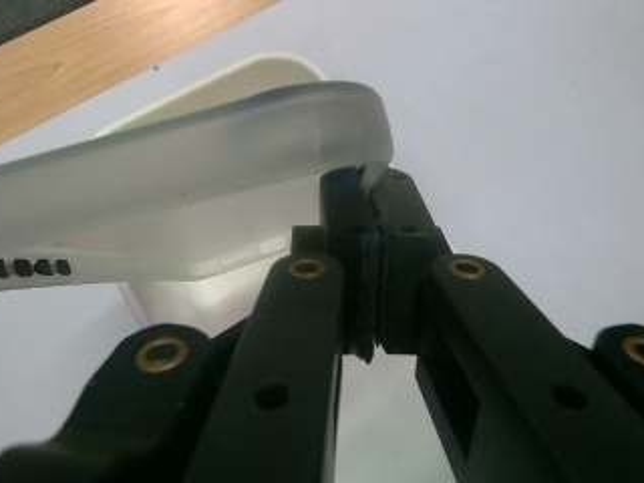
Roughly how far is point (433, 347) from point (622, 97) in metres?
0.274

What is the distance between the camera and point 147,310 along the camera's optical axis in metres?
0.230

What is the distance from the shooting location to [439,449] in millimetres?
203

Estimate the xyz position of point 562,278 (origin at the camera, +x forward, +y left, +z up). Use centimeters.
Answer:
(23.1, -12.9, -2.0)

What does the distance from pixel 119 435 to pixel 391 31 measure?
297 mm

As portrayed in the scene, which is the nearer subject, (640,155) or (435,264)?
(435,264)

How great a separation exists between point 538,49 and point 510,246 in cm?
14.2

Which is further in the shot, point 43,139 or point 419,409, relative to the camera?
point 43,139

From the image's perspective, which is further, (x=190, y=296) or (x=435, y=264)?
(x=190, y=296)

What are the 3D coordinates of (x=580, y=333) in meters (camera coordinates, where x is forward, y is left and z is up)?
(0.222, -0.134, -0.047)

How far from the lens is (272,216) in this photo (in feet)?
0.571

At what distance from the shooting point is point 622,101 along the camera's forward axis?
267 mm

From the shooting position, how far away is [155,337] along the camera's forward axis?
0.067m

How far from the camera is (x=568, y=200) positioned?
9.70 inches

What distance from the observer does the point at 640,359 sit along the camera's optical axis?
0.061 meters

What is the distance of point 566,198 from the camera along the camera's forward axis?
0.809 ft

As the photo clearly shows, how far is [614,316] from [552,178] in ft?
0.274
